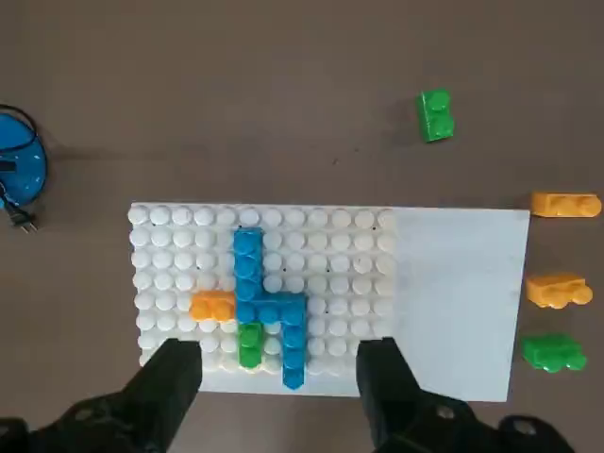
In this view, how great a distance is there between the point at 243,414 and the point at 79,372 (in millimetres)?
279

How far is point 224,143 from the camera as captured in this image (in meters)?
0.521

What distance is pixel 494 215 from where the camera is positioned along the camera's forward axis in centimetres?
50.9

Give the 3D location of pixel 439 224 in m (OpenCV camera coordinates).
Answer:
(0.189, -0.009, 0.513)

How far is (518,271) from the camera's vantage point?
1.706 ft

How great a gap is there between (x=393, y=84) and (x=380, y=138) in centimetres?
7.3

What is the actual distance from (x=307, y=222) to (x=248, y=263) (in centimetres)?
9.8

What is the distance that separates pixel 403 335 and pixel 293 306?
0.179m

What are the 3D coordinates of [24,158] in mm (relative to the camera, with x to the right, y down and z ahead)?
(-407, -105, 525)

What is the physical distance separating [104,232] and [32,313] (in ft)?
0.620

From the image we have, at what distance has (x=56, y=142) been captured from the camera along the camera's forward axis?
533mm

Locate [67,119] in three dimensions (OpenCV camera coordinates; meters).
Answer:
(-0.345, -0.162, 0.526)

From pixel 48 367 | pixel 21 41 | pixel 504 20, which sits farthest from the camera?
pixel 48 367

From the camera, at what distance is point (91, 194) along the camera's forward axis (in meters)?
0.544

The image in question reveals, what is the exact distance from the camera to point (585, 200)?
0.491m

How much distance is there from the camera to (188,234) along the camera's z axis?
50.8 centimetres

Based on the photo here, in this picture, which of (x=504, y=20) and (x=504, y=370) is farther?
(x=504, y=370)

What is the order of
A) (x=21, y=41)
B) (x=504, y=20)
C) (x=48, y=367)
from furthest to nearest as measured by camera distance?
(x=48, y=367) → (x=21, y=41) → (x=504, y=20)

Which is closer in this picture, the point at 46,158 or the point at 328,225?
the point at 328,225

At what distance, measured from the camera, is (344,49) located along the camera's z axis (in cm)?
49.2

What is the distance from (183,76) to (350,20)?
0.792 ft

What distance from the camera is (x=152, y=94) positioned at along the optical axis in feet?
1.687

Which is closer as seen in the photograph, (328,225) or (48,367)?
(328,225)
